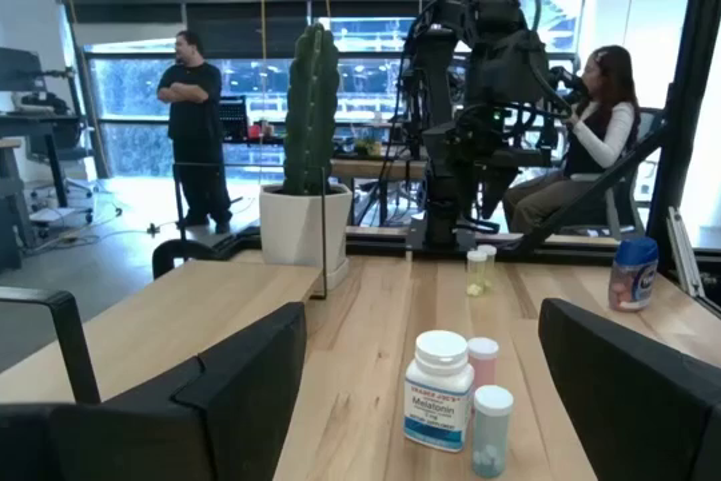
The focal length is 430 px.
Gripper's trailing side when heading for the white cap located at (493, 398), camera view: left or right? left
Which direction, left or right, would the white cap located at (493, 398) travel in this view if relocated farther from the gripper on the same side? right
